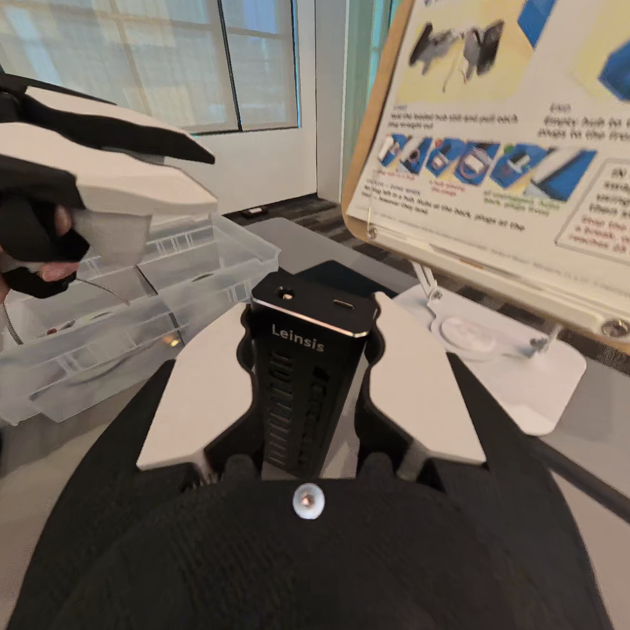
Where along the depth axis is the point at (425,11), counting from the camera?
0.233 metres
The point at (358,36) or the black USB hub at (304,374): which one is farther away from the camera?
the point at (358,36)
Pick the farther one: the point at (113,316) or the point at (364,145).
the point at (364,145)
Of the point at (226,508) and the point at (220,415), which one is farther from the camera?
the point at (220,415)
What's the depth to the point at (274,267)?
0.345 metres
Determine the distance from the black USB hub at (304,374) to the point at (425,11).
0.326 metres
Can you estimate how far the point at (113,316) is from the point at (220,415)?
0.237 metres
